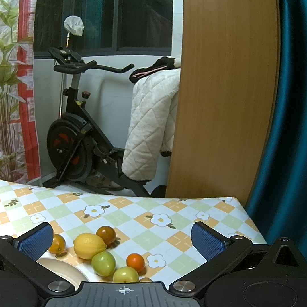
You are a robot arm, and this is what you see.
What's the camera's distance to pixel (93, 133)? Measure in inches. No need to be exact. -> about 51 in
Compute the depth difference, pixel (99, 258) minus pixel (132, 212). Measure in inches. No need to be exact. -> about -8 in
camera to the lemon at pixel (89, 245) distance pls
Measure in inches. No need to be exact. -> about 14 in
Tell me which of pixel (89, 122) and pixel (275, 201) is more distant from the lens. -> pixel (89, 122)
